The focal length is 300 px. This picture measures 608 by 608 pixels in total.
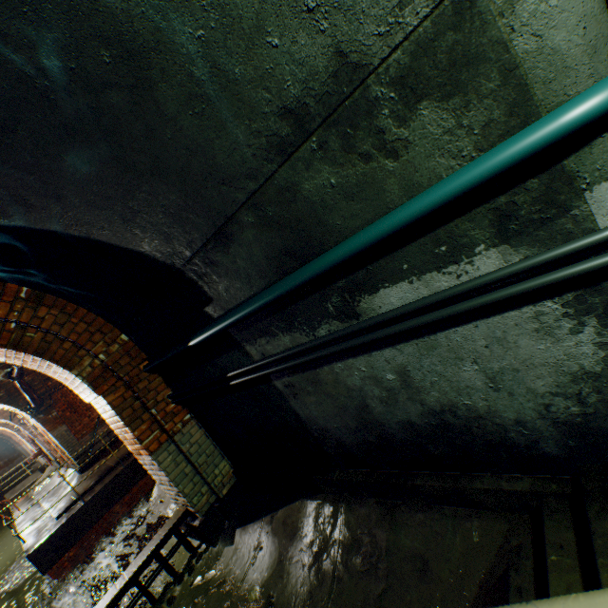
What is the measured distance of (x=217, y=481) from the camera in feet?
13.8

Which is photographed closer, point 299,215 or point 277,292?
point 299,215

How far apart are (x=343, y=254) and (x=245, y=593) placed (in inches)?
146

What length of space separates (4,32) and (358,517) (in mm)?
4004

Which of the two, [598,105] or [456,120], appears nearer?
[598,105]

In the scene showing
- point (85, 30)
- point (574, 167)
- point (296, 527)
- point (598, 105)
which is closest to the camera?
point (598, 105)

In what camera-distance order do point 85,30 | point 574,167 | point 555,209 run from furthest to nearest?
point 85,30
point 555,209
point 574,167

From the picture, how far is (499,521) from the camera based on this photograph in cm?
209

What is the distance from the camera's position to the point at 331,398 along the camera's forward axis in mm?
2668

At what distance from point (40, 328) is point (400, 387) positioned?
157 inches

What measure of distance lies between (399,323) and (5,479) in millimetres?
38661

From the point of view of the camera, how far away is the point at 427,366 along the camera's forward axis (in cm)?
202

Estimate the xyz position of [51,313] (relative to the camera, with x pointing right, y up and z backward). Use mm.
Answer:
(-2962, -117, -3570)

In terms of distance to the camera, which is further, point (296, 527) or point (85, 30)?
point (296, 527)

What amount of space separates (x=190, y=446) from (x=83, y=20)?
427 centimetres

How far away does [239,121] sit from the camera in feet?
5.37

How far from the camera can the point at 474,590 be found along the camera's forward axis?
2.00 meters

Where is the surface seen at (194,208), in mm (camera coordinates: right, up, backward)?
(-781, 680, -2164)

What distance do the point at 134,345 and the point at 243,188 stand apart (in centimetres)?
310

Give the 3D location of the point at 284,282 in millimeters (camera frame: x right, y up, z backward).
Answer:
(-135, 148, -2107)

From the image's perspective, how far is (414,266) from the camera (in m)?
1.73

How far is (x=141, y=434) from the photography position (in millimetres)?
3924

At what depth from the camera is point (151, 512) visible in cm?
587
